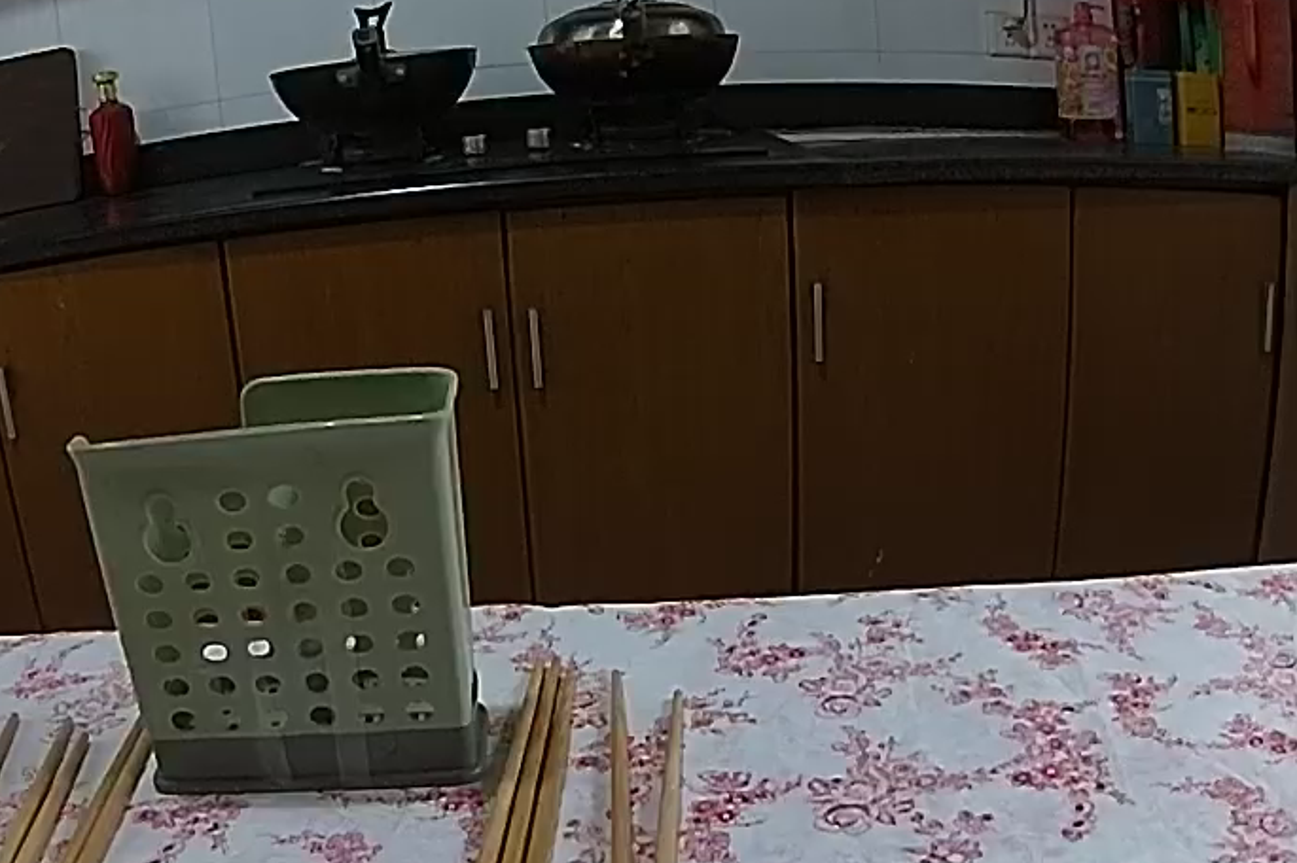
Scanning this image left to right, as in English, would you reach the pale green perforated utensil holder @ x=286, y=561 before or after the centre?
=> before
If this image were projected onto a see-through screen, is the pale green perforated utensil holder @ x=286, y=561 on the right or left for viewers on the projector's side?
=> left
